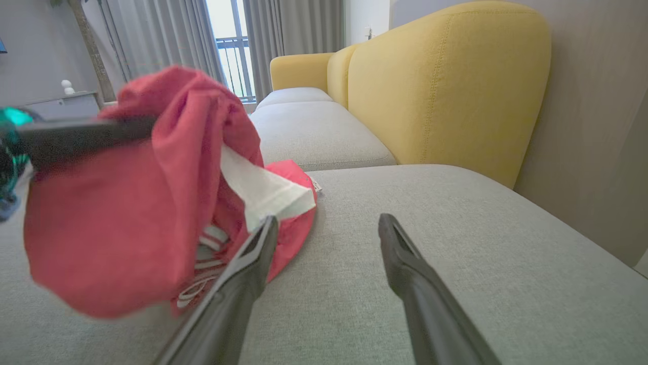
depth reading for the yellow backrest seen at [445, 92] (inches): 21.8
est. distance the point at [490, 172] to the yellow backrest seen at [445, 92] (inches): 9.9
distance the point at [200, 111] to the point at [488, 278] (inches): 11.0
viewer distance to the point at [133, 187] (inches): 6.3
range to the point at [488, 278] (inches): 9.2
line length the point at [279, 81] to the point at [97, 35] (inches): 91.8
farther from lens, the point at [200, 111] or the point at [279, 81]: point at [279, 81]
